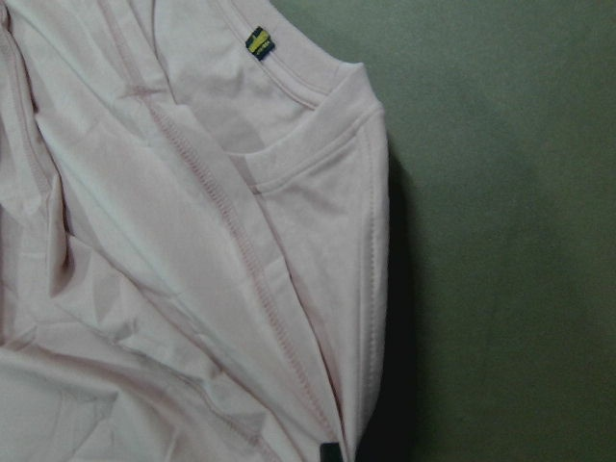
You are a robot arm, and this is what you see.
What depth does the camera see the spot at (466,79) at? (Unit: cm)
19.3
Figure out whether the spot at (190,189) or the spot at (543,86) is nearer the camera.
spot at (543,86)
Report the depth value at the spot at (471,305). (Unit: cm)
18.7
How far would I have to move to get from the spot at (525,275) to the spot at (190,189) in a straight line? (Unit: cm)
16.3
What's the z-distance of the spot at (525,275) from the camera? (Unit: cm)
18.1
